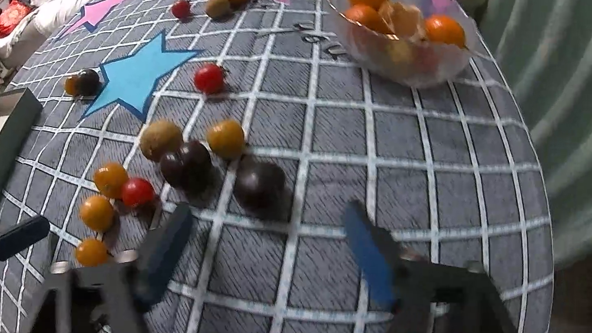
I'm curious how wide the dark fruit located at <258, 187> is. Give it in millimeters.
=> 24 mm
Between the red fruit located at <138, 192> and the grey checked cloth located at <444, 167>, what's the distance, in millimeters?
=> 182 mm
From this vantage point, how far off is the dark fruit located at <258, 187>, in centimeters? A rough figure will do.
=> 11 cm
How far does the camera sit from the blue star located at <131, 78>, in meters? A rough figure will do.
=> 0.21 m
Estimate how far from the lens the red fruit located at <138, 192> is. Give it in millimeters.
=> 125 mm
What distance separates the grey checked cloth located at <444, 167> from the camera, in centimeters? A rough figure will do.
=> 13 cm
